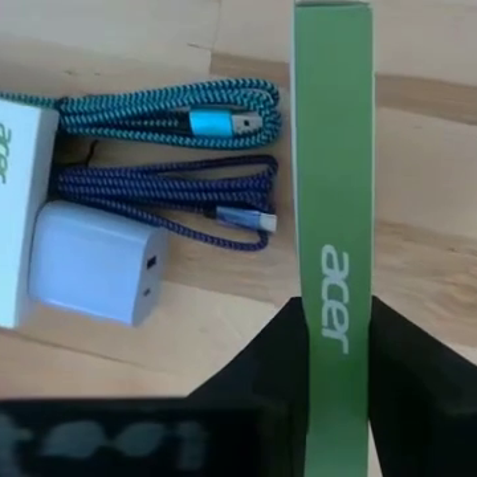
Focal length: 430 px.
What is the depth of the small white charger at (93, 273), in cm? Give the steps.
True size: about 4.1 cm
Edges: (84, 312), (109, 214)
Apparent size = sqrt((109 - 84)^2 + (312 - 214)^2) = 101 px
Depth = focal length * true size / apparent size = 430 * 4.1 / 101 = 17.5 cm
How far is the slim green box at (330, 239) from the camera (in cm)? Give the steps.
True size: about 1.7 cm
Edges: (298, 240), (372, 239)
Apparent size = sqrt((372 - 298)^2 + (240 - 239)^2) = 74 px
Depth = focal length * true size / apparent size = 430 * 1.7 / 74 = 9.9 cm
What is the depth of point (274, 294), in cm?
19.8
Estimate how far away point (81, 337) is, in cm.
20.8
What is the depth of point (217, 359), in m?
0.205
